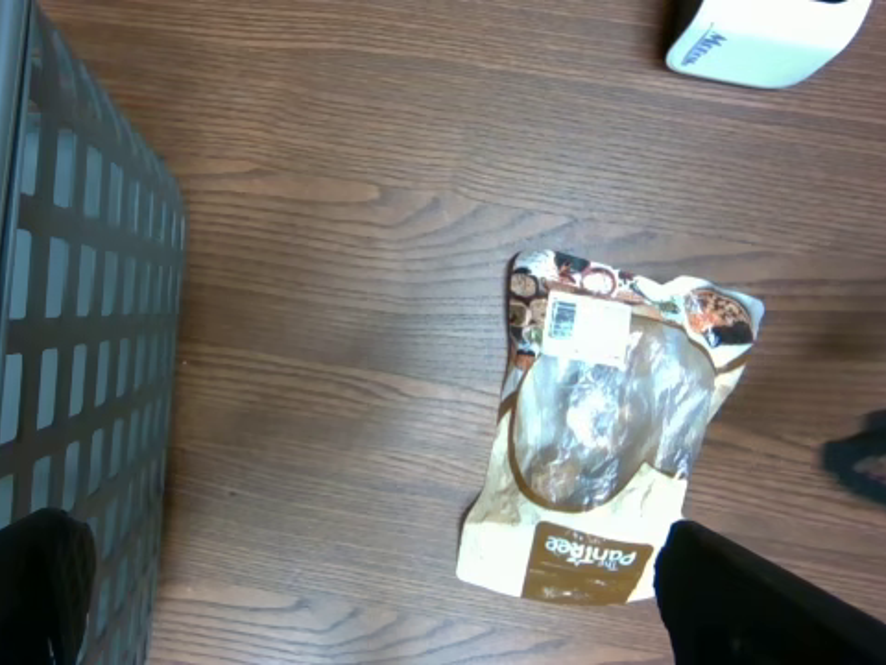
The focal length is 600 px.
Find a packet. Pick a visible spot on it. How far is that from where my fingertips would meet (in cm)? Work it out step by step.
Where the fingertips would meet: pixel (364, 547), depth ≈ 9.5 cm
Packet: pixel (632, 344), depth ≈ 39.0 cm
Ahead = object depth − fingertip depth = 39.0 − 9.5 = 29.5 cm
Right of the fingertips ≈ 17.2 cm
Down from the fingertips ≈ -2.8 cm
Distance = √(ahead² + right² + down²) = √(29.5² + 17.2² + (-2.8)²) = 34.3 cm
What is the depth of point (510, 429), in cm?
41.0
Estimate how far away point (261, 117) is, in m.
0.41
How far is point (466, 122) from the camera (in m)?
0.41
